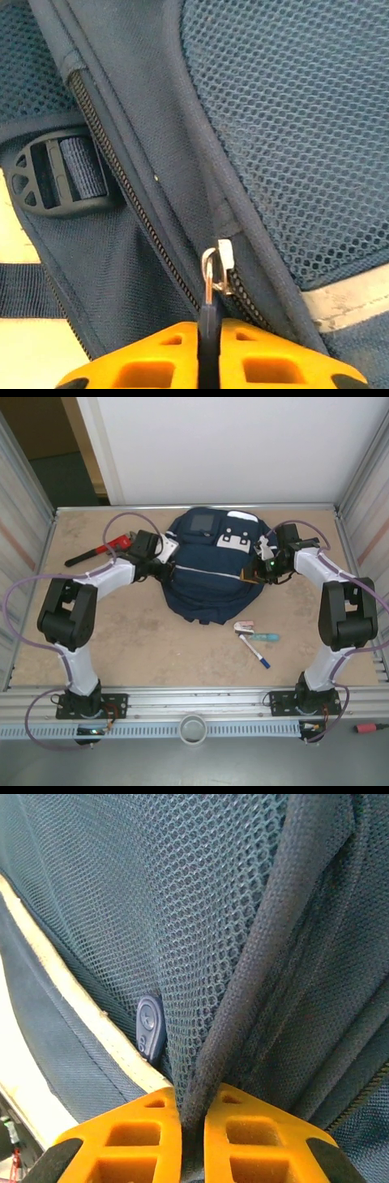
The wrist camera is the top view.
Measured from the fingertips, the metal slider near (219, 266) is 22 mm away.
